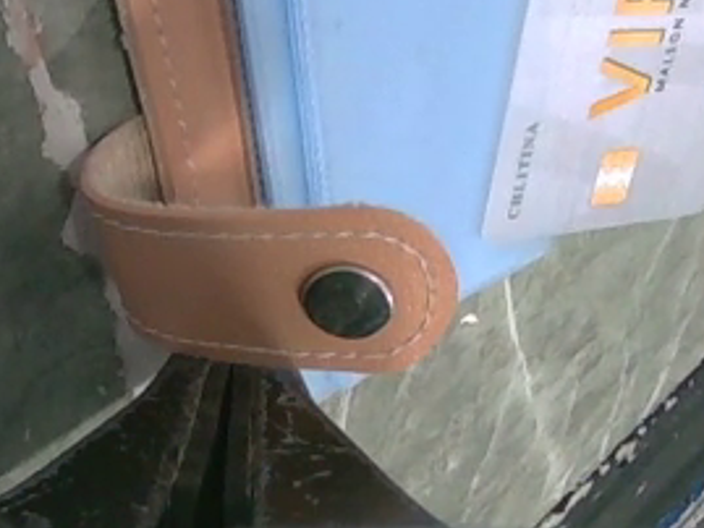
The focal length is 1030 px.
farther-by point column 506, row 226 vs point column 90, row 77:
6.0 centimeters
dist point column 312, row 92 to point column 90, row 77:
2.9 centimeters
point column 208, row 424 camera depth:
10.2 centimeters
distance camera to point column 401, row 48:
14.0 centimeters
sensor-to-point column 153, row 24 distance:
11.8 centimeters
